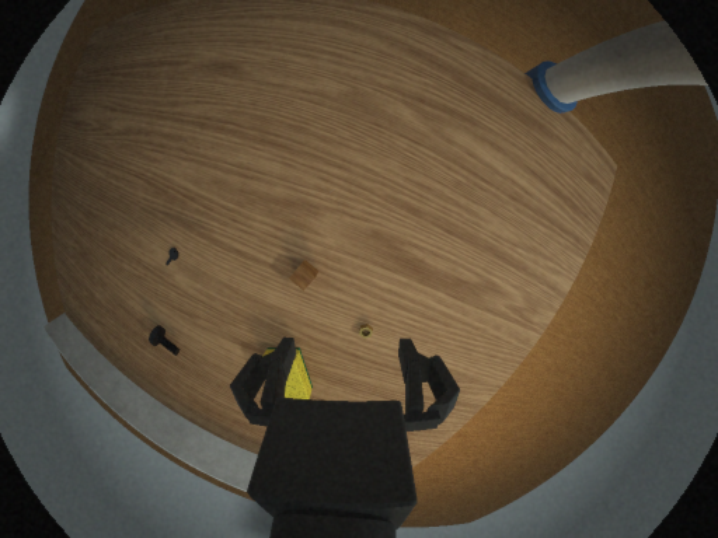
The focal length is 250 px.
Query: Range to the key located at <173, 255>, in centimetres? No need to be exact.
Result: Approximately 35 centimetres.
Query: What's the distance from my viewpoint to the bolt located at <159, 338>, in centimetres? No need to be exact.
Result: Approximately 39 centimetres.
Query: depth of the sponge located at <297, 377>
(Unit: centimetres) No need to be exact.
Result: Approximately 37 centimetres.
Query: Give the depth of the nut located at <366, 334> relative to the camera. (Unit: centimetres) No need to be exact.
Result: Approximately 38 centimetres.
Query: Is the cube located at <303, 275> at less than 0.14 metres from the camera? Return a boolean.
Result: False
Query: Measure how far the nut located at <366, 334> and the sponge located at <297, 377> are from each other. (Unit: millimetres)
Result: Approximately 139 millimetres.
